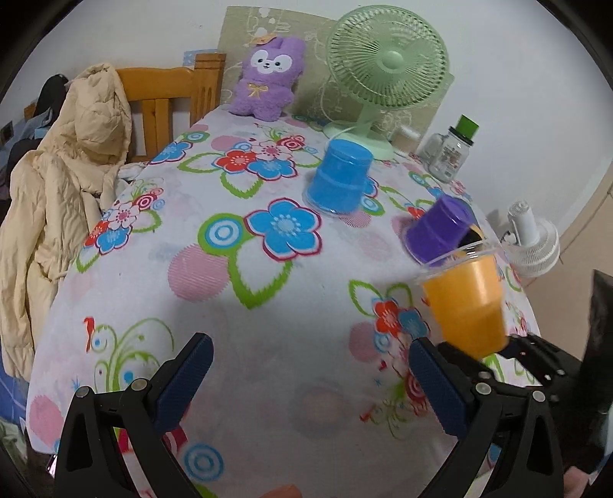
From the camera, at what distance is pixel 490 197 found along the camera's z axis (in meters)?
0.677

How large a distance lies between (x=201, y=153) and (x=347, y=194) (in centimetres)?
23.6

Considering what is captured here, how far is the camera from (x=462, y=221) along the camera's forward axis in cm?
22.3

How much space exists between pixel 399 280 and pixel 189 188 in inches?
10.72

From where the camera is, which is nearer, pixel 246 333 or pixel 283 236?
pixel 246 333

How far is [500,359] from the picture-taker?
21.8cm

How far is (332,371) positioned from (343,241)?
0.145 meters

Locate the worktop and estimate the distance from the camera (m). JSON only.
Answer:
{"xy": [238, 291], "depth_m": 0.191}

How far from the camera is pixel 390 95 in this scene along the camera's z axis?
0.316 m

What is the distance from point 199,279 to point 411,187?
0.409m

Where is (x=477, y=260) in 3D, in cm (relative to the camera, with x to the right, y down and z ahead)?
(11.8, -0.5, 13.4)

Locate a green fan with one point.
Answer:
[387, 61]

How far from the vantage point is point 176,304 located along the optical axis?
168 millimetres

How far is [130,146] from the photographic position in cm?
51.8

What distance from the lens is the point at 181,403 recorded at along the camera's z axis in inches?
2.84

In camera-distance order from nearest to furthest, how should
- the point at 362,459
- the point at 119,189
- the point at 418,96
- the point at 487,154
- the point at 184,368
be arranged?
the point at 184,368
the point at 362,459
the point at 418,96
the point at 119,189
the point at 487,154

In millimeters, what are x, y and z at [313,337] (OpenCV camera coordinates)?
(4, 57, 185)

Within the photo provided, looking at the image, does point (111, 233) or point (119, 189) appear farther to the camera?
point (119, 189)

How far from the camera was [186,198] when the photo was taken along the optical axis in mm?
241
